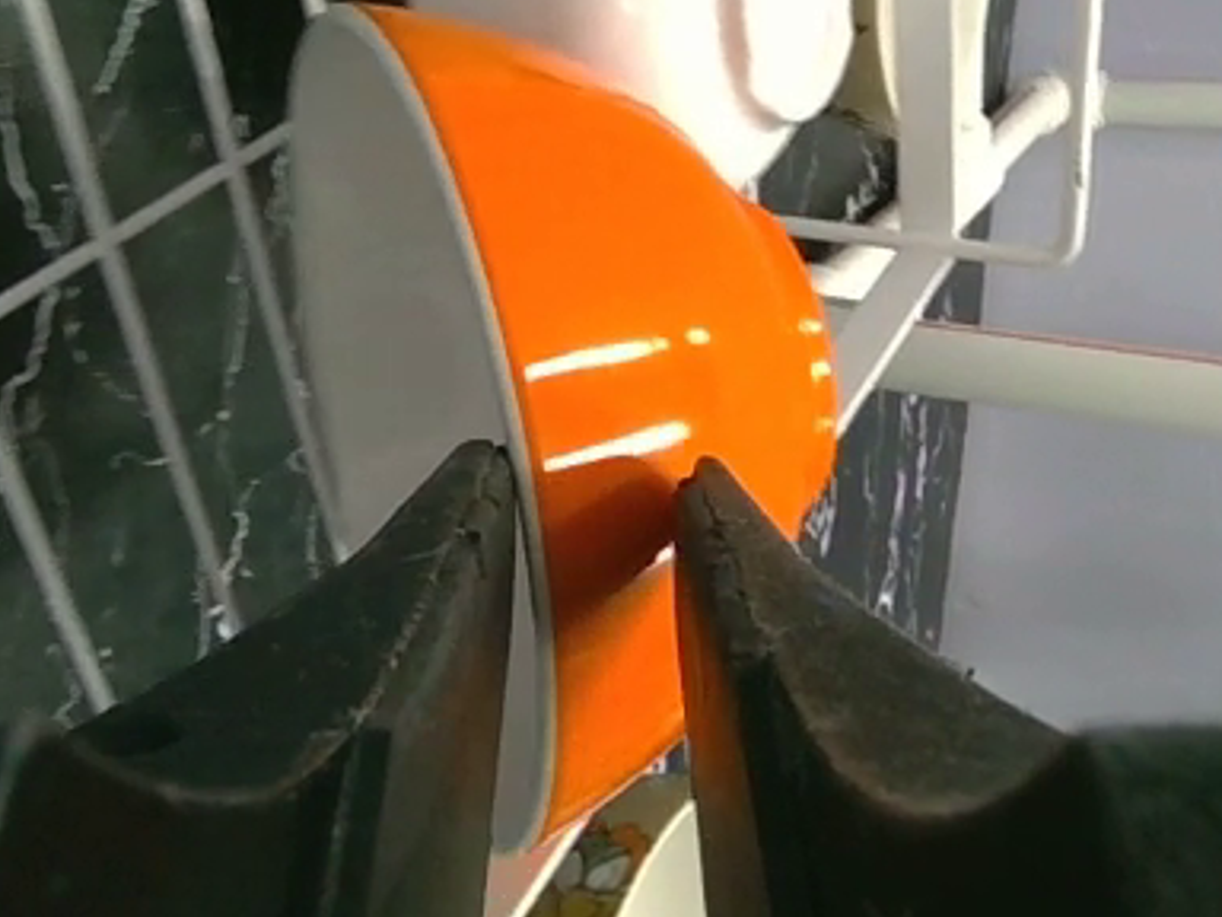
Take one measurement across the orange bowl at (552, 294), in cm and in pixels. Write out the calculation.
Actual size ≈ 8.9 cm
Edges: (512, 42), (638, 773)
Size in the image = √((638 - 512)² + (773 - 42)²) = 742 px
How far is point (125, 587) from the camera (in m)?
0.26
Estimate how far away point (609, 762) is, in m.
0.16
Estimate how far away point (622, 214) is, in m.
0.16
